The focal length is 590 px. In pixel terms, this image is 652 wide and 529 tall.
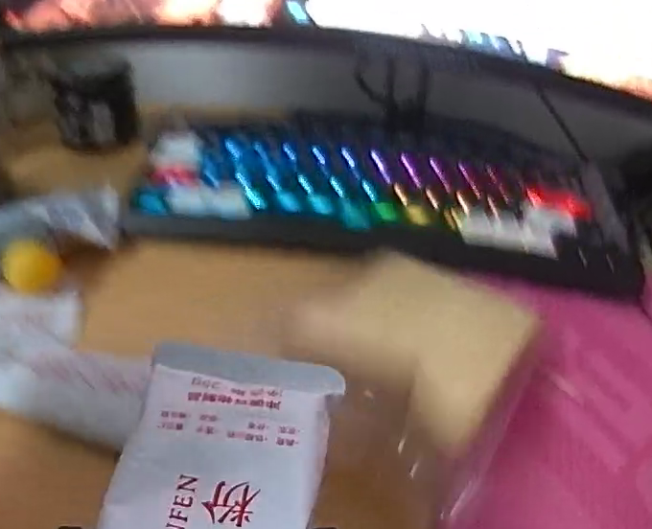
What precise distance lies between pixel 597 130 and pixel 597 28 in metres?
0.198

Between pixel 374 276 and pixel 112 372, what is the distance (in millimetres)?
130

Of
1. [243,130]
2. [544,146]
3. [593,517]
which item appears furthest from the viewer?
[544,146]

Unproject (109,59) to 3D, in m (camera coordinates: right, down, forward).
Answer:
(-0.160, -0.168, 0.428)

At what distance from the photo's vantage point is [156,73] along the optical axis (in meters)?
0.521

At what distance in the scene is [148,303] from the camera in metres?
0.290

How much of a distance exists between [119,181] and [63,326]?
158 mm

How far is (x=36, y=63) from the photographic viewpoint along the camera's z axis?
1.527ft

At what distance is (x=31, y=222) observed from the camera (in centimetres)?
27.8

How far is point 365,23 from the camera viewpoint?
1.074ft

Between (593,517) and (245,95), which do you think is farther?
(245,95)

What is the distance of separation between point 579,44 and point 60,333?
328 millimetres

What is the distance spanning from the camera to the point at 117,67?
0.417 meters

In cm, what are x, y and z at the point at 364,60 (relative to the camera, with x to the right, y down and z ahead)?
(3.8, -16.8, 46.8)

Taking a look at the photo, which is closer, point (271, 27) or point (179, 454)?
point (179, 454)

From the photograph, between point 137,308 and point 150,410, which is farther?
point 137,308

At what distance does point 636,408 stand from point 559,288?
0.289 feet

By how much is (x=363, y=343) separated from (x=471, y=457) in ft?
0.214

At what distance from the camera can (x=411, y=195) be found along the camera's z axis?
346 millimetres

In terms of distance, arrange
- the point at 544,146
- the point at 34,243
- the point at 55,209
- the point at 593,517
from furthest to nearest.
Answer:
the point at 544,146, the point at 55,209, the point at 34,243, the point at 593,517

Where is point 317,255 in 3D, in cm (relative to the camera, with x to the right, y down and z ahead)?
(-0.4, -0.5, 33.4)

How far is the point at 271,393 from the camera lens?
0.460 ft

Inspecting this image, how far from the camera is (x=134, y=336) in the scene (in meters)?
0.269
